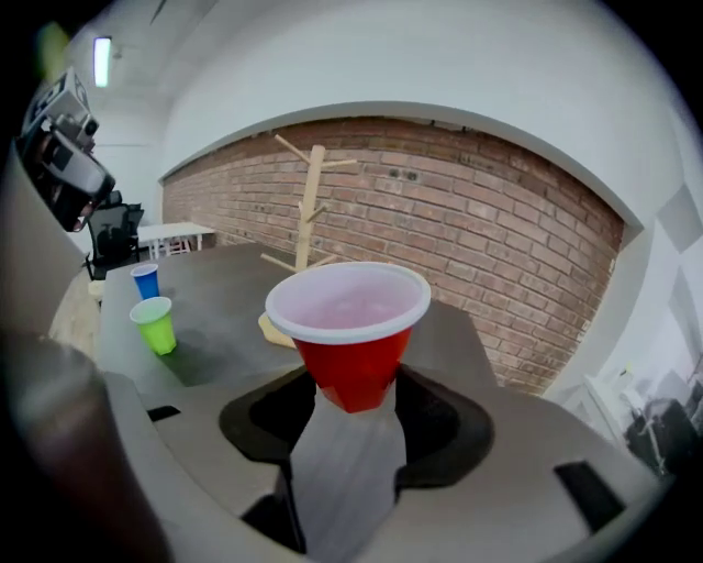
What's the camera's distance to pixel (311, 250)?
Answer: 81.6cm
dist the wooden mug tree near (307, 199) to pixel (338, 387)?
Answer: 27.4cm
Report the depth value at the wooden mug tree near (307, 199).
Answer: 25.6cm
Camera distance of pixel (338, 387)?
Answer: 7.6cm
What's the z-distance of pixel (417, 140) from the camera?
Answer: 51.0cm
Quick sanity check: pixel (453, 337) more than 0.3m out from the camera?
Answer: yes
